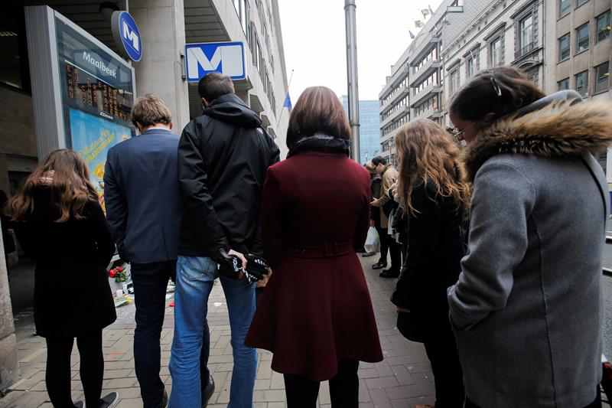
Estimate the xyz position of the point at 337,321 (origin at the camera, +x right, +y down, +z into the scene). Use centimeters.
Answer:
(15, 56, 173)

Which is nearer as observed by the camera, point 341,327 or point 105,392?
point 341,327

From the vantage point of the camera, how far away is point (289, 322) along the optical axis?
1.68m

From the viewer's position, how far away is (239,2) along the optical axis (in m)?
12.9

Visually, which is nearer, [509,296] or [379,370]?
[509,296]

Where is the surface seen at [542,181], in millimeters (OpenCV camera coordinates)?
(776, -73, 1176)

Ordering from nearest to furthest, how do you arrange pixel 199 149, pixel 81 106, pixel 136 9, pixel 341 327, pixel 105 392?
pixel 341 327, pixel 199 149, pixel 105 392, pixel 81 106, pixel 136 9

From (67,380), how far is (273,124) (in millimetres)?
30973

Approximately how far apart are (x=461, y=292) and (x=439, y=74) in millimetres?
55158

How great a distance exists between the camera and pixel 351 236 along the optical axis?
1.83m

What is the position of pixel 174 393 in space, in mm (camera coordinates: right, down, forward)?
(-786, 1131, 2139)

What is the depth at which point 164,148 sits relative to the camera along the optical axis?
2355 mm

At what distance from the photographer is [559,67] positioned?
26719 mm

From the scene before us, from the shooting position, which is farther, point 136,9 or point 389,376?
point 136,9

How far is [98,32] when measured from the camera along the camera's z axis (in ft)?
26.3

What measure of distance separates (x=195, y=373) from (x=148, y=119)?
1.68 metres

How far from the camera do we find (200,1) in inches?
317

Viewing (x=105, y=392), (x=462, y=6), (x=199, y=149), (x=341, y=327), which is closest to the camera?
(x=341, y=327)

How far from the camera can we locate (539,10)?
28.4m

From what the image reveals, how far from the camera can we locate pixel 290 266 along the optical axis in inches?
67.9

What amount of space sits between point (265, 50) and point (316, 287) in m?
25.6

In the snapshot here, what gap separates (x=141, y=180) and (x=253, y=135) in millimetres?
803

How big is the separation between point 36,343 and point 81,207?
2668 mm
